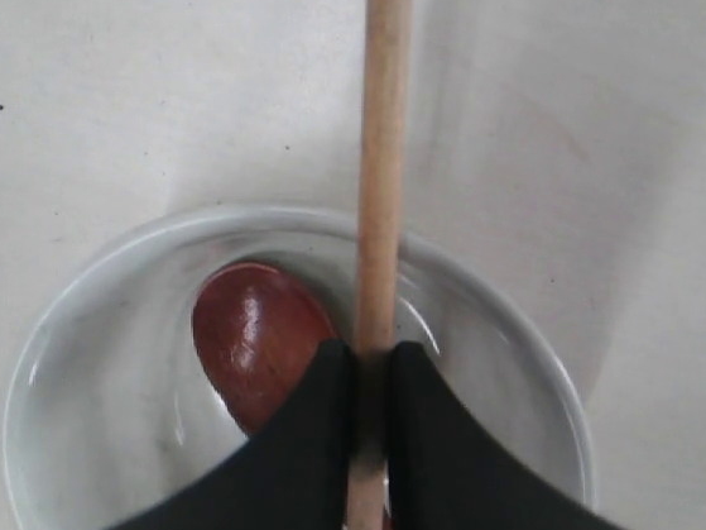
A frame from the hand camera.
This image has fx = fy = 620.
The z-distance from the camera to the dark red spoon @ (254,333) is 159 mm.
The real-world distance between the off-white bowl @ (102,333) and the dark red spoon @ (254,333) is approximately 36 mm.
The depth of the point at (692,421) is 178 mm.
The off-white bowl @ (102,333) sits 149 mm from the camera.
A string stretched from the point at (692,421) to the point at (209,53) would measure 167 mm.
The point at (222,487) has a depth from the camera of 69 mm.
